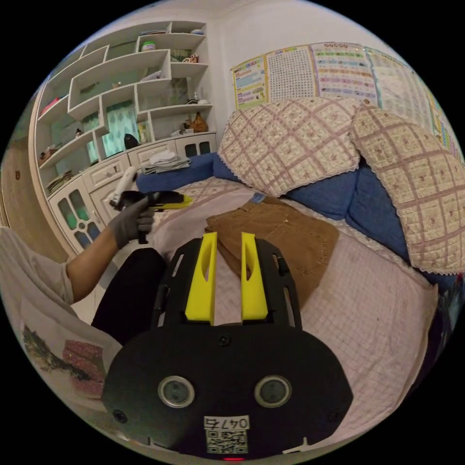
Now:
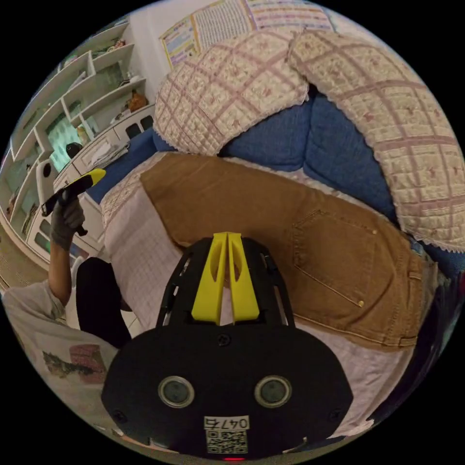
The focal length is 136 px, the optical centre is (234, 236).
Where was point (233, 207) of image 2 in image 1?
[305, 237]
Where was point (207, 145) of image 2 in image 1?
[274, 185]
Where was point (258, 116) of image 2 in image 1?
[324, 175]
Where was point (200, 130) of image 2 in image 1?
[272, 171]
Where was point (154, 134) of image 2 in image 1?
[217, 160]
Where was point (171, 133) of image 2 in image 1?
[239, 165]
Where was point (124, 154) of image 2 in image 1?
[185, 167]
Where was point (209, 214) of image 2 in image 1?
[287, 238]
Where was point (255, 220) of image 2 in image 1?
[323, 248]
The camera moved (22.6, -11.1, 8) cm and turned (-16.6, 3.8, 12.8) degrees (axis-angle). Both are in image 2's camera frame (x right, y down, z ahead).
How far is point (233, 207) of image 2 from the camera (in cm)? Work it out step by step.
In image 1: (305, 237)
Lens distortion: too large to triangulate
Depth ≈ 39.7 cm
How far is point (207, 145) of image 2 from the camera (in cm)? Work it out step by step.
In image 1: (274, 185)
Lens distortion: too large to triangulate
Depth ≈ 55.2 cm
